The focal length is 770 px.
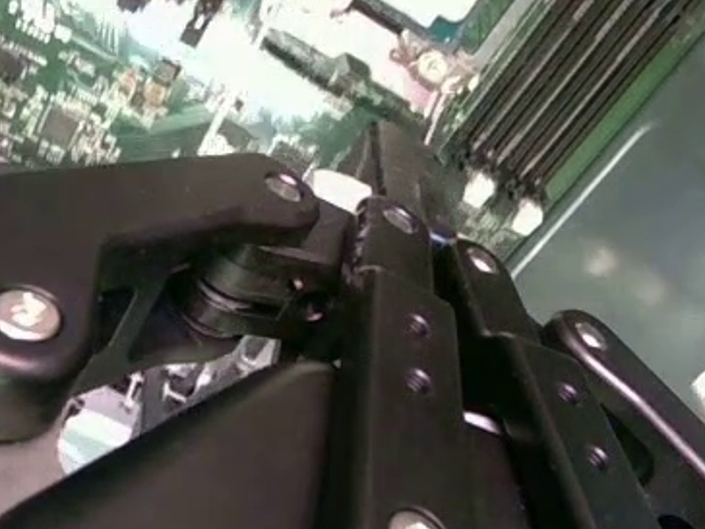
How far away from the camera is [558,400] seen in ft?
0.307

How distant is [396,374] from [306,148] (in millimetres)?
193

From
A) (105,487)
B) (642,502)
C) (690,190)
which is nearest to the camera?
(105,487)

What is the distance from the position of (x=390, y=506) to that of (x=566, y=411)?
0.115ft

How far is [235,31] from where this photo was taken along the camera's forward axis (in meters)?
0.243

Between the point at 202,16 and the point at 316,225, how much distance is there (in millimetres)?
145

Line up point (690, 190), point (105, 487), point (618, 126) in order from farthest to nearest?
point (618, 126) > point (690, 190) > point (105, 487)

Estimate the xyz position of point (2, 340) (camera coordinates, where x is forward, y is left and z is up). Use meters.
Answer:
(0.065, 0.030, -0.006)

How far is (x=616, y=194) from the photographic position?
252mm

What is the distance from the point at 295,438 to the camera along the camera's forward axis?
0.077 metres

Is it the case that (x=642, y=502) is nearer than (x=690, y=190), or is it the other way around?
(x=642, y=502)

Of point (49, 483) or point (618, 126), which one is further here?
point (618, 126)

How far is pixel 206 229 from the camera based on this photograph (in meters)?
0.097

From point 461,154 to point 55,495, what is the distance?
0.687 ft

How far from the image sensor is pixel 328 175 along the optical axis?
135mm

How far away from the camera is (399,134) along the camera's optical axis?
16.2cm

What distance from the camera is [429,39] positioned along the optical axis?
0.239 m

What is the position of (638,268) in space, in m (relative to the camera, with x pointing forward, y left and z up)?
(0.226, -0.083, -0.001)

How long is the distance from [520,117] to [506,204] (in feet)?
0.097

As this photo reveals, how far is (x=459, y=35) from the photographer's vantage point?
9.39 inches

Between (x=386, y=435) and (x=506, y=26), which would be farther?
(x=506, y=26)

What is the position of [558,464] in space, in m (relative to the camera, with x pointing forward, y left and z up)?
(0.083, -0.022, -0.021)

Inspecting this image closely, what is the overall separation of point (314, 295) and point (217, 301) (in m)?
0.015
